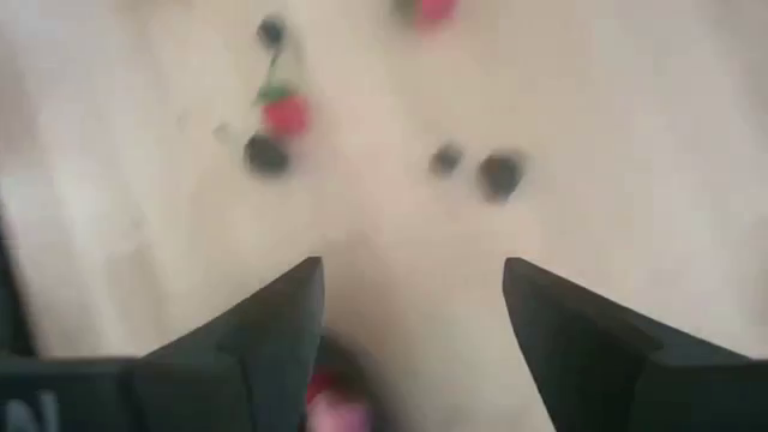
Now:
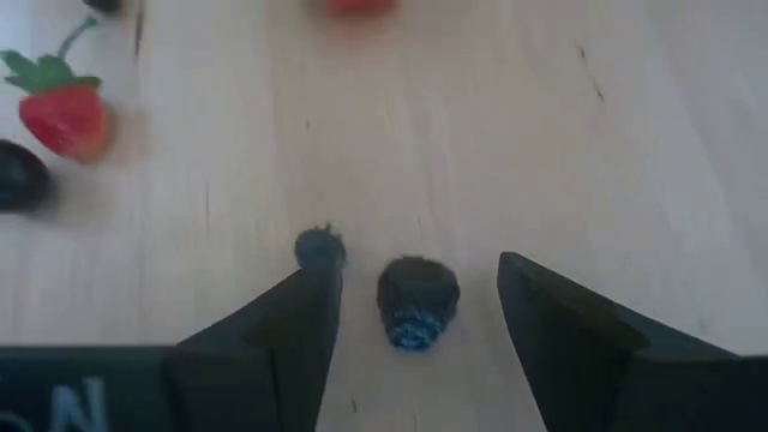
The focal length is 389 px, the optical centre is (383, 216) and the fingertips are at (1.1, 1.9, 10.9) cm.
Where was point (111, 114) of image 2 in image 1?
[305, 109]
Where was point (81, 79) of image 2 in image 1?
[290, 91]
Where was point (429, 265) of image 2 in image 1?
[503, 161]
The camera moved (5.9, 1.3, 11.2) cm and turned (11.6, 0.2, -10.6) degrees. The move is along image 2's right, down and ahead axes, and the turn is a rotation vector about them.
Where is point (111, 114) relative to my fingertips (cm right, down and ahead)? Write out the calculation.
Match in image 1: (305, 109)
Lens distortion: small
With the camera's turn undone = (305, 109) rotated by (-11.6, -0.2, 10.6) degrees = (320, 178)
Disparity in x = 320 - 111 = 209 px
Pixels from centre = 320 - 383 = -63 px
Depth = (focal length * move right - pixels from centre * move ahead) / disparity = (389 * 5.9 - (-63) * 11.2) / 209 = (2295.1 - (-705.6)) / 209 = 3000.7 / 209 = 14.4 cm
Right of the camera = (x - centre x) * depth / focal length = (111 - 383) * 14.4 / 389 = -10.1 cm
Down from the camera = (y - centre y) * depth / focal length = (114 - 216) * 14.4 / 389 = -3.8 cm
From the fingertips = (right, down, depth) - fingertips = (-10.1, -3.8, 14.4) - (1.1, 1.9, 10.9) = (-11.2, -5.7, 3.5) cm
Between the fingers? no
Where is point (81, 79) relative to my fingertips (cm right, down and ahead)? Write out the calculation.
Match in image 1: (290, 91)
Lens distortion: small
With the camera's turn undone = (290, 91) rotated by (-11.6, -0.2, 10.6) degrees = (309, 159)
Disparity in x = 309 - 81 = 228 px
Pixels from centre = 309 - 383 = -74 px
Depth = (focal length * move right - pixels from centre * move ahead) / disparity = (389 * 5.9 - (-74) * 11.2) / 228 = (2295.1 - (-828.8)) / 228 = 3123.9 / 228 = 13.7 cm
Right of the camera ≈ -10.8 cm
Down from the camera ≈ -4.9 cm
From the fingertips = (right, down, depth) - fingertips = (-10.8, -4.9, 13.7) - (1.1, 1.9, 10.9) = (-11.9, -6.8, 2.8) cm
Between the fingers? no
